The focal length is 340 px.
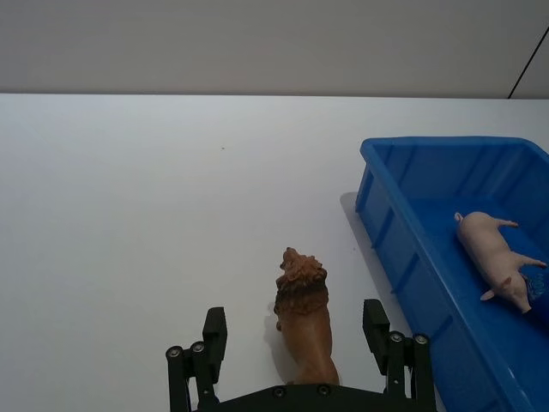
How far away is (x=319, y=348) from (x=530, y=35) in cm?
59.5

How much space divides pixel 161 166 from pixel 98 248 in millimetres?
113

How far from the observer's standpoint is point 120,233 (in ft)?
0.927

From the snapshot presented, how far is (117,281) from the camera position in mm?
251

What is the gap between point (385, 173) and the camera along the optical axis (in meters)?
0.259

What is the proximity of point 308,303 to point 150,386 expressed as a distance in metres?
0.111

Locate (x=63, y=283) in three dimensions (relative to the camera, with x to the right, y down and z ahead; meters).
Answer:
(-0.155, 0.060, 0.244)

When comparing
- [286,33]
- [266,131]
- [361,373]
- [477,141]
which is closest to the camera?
[361,373]

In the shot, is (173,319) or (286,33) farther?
(286,33)

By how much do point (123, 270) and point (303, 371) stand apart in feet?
0.524

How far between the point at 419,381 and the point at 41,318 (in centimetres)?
23.3

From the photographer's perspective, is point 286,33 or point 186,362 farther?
point 286,33

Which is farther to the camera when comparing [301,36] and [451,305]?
[301,36]

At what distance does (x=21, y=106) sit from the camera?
1.321ft

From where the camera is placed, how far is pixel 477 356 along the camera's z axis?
16.4cm

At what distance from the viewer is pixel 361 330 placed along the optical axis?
24.3 centimetres

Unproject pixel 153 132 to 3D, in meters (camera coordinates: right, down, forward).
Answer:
(-0.142, -0.080, 0.392)

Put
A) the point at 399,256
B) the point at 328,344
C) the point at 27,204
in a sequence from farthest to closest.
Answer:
the point at 27,204 → the point at 399,256 → the point at 328,344

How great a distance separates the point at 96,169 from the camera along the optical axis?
33.5 centimetres

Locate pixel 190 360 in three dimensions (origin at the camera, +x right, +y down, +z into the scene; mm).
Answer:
(-39, 73, 152)

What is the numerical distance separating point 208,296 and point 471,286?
8.27 inches

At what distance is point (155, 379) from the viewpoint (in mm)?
206

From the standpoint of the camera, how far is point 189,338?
22.6 centimetres
